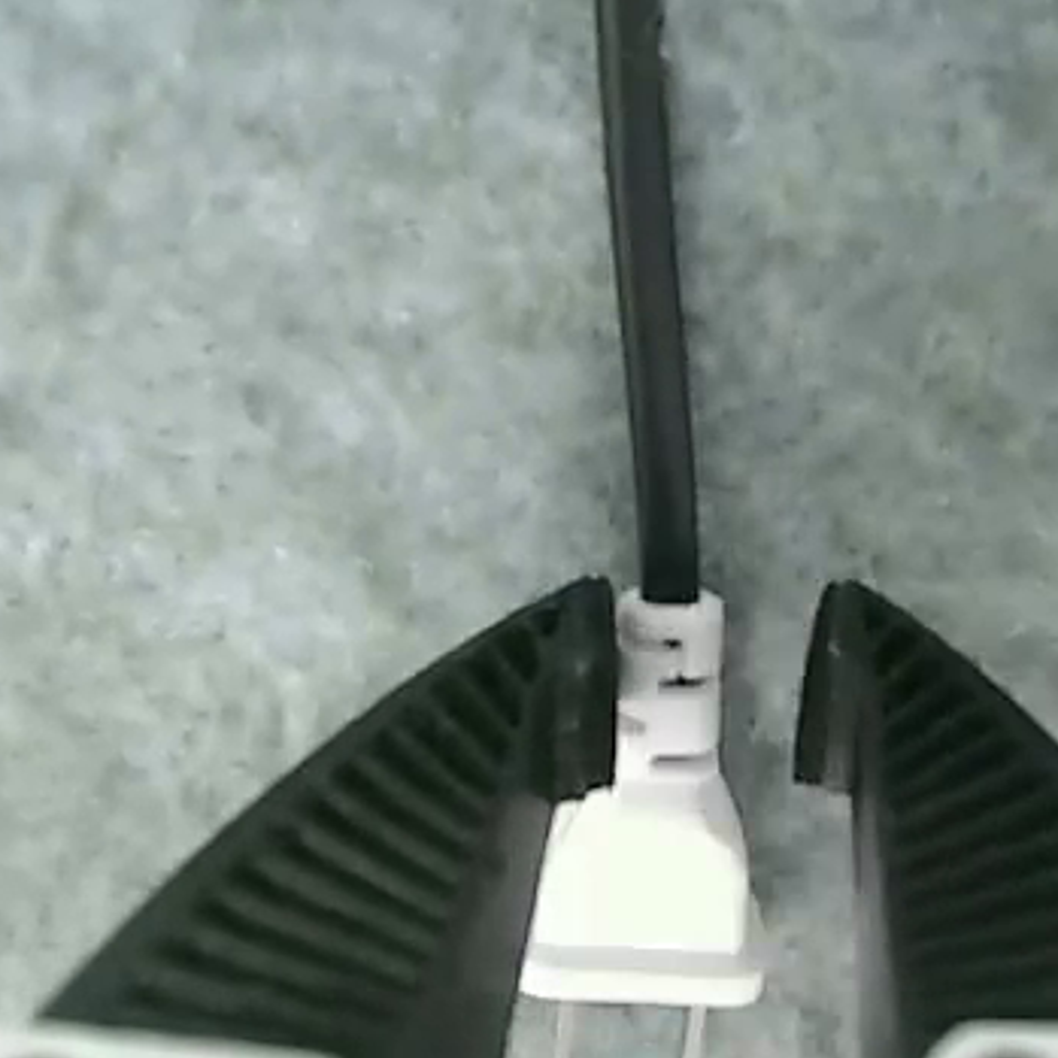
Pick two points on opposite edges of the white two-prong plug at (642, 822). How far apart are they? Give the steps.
Actual span ≈ 3.9 cm
Opposite edges: (642, 598), (642, 1001)
Span in pixels = 1001 - 598 = 403 px
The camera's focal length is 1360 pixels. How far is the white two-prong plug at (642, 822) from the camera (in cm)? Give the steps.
Distance = focal length · actual span / span in pixels = 1360 · 3.9 / 403 = 13.2 cm
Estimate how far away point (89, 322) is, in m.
0.122
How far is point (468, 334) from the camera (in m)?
0.122
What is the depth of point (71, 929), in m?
0.140
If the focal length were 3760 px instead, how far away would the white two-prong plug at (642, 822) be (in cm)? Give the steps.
Distance = focal length · actual span / span in pixels = 3760 · 3.9 / 403 = 36.4 cm
